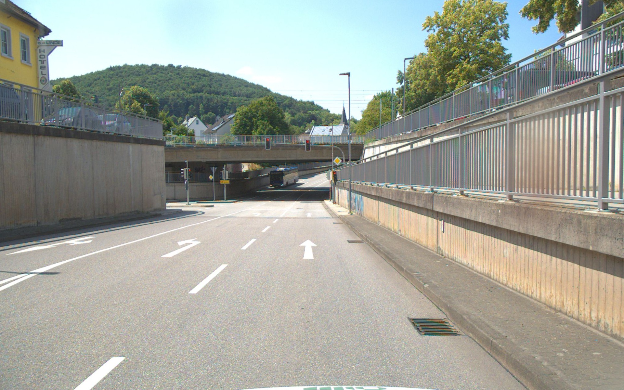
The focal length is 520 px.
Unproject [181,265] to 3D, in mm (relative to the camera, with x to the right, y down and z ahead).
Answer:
(-2728, 1411, 10586)

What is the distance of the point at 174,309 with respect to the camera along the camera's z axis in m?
6.68

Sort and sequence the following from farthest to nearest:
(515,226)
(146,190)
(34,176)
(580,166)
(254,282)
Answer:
(146,190)
(34,176)
(254,282)
(515,226)
(580,166)

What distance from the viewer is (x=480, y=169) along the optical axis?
9.04 meters

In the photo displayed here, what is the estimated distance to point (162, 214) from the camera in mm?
31287

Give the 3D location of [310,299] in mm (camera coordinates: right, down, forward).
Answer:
(-93, 1439, 7357)

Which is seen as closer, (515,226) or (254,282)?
(515,226)

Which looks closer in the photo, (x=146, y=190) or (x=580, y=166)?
(x=580, y=166)

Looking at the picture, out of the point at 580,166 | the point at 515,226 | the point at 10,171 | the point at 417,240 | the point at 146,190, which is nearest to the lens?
the point at 580,166

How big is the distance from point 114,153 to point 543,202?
928 inches

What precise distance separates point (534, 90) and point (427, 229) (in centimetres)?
564

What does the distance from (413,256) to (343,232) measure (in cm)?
832

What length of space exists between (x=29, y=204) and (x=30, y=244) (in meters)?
4.46

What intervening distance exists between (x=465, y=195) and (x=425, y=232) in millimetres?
3434

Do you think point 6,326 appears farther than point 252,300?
No

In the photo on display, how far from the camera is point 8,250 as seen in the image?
12.9 meters

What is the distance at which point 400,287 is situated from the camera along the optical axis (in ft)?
27.5

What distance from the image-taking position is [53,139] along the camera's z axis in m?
20.1

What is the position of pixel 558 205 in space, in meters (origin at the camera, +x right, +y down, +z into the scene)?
(2.89, 0.15, 6.30)

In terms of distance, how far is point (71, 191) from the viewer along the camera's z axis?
21515 millimetres

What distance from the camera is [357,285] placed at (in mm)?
8597

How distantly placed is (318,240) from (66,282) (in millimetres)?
9098

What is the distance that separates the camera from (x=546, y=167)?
21.4ft
